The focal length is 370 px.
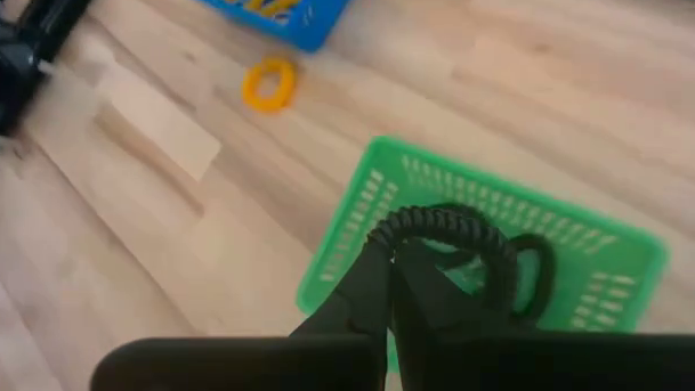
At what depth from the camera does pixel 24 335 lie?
37.5 centimetres

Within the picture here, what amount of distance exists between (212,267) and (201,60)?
205 mm

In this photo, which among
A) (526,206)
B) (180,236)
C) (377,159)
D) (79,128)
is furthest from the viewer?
(79,128)

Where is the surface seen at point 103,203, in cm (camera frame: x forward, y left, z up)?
(37.5, 24.8, -0.8)

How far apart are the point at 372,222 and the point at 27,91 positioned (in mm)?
478

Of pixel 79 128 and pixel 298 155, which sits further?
pixel 79 128

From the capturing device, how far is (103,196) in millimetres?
377

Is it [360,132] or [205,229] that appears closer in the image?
[360,132]

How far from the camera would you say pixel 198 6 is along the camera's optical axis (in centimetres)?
38.7

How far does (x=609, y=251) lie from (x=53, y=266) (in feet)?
1.59

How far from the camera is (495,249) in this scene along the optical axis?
11.9 cm

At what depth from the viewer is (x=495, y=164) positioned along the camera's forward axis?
24.9cm

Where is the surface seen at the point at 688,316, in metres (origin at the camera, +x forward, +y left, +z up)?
(0.197, -0.185, -0.066)

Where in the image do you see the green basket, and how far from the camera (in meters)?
(342, 246), 0.232 meters

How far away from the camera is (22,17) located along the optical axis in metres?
0.47

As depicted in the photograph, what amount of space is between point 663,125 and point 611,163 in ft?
0.12

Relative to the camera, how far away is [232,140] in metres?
0.33

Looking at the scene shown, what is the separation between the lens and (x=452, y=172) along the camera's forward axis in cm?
20.5
